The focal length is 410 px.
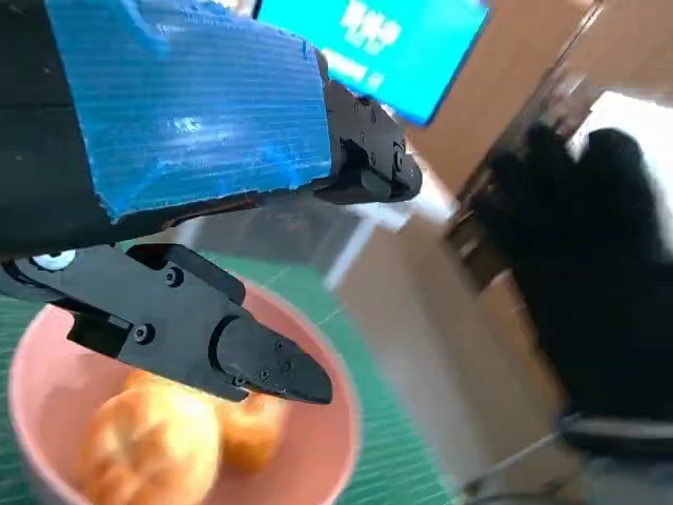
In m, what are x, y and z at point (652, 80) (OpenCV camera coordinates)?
(1.841, -1.013, 2.370)

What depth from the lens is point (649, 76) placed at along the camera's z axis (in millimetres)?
2382

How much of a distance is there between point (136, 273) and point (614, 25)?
3.31 metres

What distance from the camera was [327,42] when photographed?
3.411 feet

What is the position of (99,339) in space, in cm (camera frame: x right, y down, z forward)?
(-4.5, 1.6, 7.9)

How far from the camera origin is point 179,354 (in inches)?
3.42

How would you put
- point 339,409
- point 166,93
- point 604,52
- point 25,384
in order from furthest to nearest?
point 604,52 > point 339,409 > point 25,384 > point 166,93

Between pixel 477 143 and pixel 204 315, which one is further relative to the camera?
pixel 477 143

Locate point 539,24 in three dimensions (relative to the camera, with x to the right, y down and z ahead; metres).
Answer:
(1.349, -1.518, 2.689)

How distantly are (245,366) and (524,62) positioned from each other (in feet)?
10.75

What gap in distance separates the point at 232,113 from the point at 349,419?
241 millimetres

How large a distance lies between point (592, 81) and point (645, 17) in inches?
15.31

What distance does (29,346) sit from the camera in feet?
0.65

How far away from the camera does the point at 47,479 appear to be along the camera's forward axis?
15.9cm

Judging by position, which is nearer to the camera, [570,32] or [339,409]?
[339,409]

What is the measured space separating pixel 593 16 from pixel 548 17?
0.26 m

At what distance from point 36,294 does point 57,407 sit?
188 millimetres

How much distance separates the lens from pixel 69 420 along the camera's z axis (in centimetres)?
21.7

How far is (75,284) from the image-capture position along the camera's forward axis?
2.73 inches

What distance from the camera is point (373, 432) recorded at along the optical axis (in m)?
0.38

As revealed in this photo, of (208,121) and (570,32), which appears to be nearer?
(208,121)

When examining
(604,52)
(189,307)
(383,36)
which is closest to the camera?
(189,307)

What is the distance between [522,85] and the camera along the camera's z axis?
9.324ft
